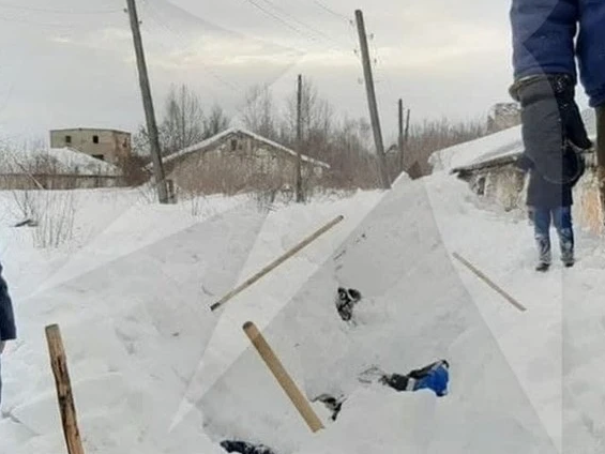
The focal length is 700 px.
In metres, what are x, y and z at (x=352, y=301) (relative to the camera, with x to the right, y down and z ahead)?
(0.57, 0.84, 7.87)

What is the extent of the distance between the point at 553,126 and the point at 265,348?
194 centimetres

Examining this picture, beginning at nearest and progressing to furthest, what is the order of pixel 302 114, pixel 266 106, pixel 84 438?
pixel 84 438 < pixel 302 114 < pixel 266 106

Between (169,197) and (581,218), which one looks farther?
(169,197)

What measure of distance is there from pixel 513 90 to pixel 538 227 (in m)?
5.96

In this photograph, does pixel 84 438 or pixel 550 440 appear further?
pixel 84 438

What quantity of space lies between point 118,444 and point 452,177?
538 inches

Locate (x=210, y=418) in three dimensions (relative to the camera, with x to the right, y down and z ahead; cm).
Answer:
(-57, 119, 434)

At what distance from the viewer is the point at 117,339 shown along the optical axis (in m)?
4.30

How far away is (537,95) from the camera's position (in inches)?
69.0

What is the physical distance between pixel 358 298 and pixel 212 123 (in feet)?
99.7

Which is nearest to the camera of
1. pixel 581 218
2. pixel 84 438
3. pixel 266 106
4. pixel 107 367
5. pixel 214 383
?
pixel 84 438

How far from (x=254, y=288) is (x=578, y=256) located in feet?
12.4

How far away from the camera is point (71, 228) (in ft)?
29.1

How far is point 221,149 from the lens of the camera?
92.9 ft

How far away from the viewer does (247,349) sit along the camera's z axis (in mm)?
5284

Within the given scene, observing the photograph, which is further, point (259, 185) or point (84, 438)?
point (259, 185)

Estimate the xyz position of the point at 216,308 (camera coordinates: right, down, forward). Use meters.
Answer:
(-0.74, 0.71, 6.04)

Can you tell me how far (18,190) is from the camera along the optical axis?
10.6 m

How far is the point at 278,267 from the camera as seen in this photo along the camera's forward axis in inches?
304

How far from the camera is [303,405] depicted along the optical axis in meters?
3.13

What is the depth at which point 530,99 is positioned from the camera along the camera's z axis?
177cm

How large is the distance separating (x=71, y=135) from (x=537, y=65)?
42.3 m
